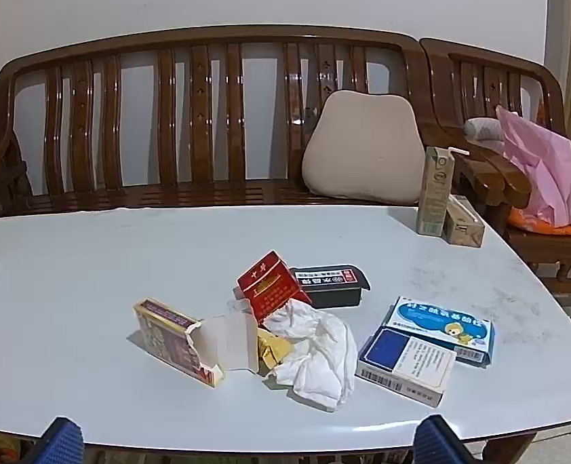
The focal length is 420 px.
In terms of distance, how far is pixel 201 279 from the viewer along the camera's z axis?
50.0cm

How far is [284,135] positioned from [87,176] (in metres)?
0.756

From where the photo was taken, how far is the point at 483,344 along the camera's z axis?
36.8cm

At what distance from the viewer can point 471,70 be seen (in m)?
1.479

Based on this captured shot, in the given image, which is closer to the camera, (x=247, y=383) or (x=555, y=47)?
(x=247, y=383)

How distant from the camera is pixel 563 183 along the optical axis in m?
1.106

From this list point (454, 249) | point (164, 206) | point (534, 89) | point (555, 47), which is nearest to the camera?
point (454, 249)

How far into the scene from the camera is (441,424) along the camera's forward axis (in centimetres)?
9.5

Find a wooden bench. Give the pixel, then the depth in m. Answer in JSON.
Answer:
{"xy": [203, 117], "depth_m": 1.427}

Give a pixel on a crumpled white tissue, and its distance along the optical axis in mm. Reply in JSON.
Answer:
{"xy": [319, 353], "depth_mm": 345}

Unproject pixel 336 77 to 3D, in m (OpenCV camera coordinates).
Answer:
(0.195, -0.577, 1.468)

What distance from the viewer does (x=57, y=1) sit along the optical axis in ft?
4.153

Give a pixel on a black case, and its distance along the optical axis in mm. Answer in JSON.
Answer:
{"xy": [329, 285], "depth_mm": 449}

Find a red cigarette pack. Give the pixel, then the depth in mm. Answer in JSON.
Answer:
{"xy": [268, 281], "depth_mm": 435}

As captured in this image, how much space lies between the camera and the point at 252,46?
1431mm

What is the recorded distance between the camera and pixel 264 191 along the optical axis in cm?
140.6

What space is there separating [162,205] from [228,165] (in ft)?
0.945

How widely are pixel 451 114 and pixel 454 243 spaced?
992 mm

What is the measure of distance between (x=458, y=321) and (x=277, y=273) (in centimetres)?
19.8

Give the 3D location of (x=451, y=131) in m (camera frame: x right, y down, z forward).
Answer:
(0.560, -0.356, 1.311)

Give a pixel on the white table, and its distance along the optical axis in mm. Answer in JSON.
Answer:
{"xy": [61, 322], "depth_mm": 414}

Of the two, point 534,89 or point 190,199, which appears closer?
point 190,199

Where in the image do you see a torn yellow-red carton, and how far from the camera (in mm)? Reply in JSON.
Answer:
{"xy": [176, 339], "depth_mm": 335}
